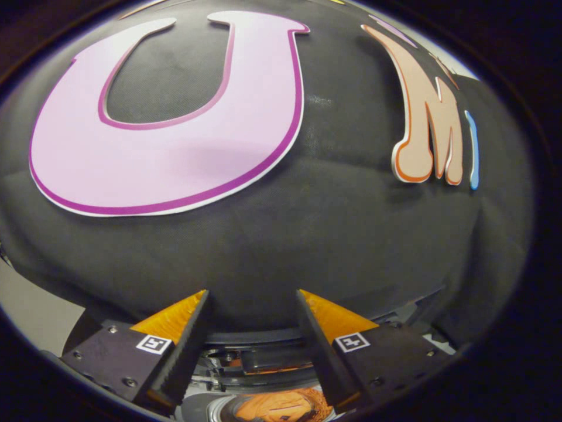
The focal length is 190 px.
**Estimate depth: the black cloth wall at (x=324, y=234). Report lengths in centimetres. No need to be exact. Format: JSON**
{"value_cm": 17}

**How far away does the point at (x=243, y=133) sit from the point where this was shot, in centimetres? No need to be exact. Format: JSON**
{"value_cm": 12}

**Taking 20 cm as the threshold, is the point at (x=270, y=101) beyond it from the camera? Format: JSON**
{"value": false}

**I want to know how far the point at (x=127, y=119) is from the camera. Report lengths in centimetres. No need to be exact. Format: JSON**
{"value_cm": 9}

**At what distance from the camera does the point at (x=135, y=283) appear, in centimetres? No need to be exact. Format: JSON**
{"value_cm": 12}

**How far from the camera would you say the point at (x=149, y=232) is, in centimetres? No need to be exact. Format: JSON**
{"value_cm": 12}

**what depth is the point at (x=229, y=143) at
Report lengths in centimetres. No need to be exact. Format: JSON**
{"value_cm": 12}

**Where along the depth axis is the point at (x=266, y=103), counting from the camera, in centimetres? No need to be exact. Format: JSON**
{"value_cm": 12}

